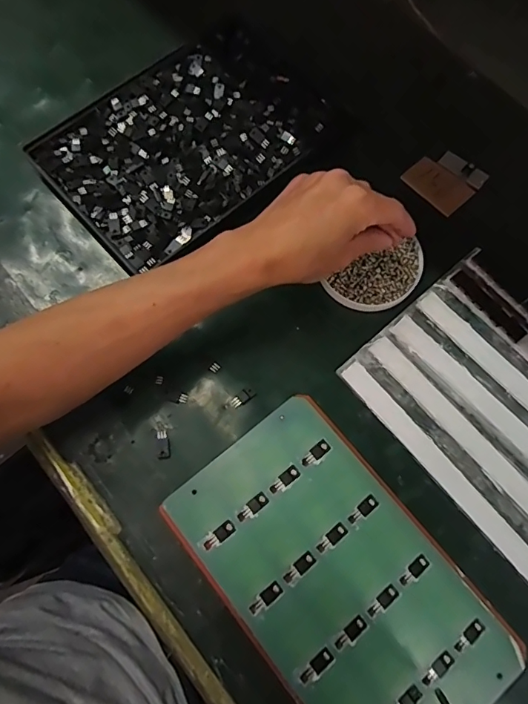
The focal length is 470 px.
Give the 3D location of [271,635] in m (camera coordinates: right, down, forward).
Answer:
(0.005, 0.201, 0.326)

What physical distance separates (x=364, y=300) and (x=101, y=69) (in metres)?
0.422

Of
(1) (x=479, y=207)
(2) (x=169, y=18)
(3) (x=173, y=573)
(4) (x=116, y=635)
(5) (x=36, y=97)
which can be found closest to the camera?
(3) (x=173, y=573)

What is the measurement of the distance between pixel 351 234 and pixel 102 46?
0.438m

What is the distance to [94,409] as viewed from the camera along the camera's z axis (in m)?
0.407

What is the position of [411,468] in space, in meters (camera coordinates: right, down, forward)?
(0.126, 0.099, 0.393)

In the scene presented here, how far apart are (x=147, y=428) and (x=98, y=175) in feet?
0.859

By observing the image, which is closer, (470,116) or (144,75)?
(144,75)

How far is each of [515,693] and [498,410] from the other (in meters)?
0.211

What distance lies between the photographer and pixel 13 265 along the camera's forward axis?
17.79 inches

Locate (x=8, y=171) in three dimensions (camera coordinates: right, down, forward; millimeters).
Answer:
(-263, -186, 484)

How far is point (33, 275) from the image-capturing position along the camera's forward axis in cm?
45.2

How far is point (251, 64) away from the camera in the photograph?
51.6 centimetres

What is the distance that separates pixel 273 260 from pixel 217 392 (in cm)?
13.3

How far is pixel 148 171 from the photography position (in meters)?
0.475

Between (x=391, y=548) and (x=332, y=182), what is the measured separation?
0.274m

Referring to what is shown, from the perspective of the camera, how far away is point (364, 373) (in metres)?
0.411

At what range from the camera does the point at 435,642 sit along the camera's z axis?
32.5cm

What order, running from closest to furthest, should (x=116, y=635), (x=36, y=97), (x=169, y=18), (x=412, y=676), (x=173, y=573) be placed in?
1. (x=412, y=676)
2. (x=173, y=573)
3. (x=116, y=635)
4. (x=36, y=97)
5. (x=169, y=18)

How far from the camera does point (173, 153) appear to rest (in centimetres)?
47.9

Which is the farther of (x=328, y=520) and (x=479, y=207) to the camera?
(x=479, y=207)

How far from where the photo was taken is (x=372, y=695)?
1.033 ft
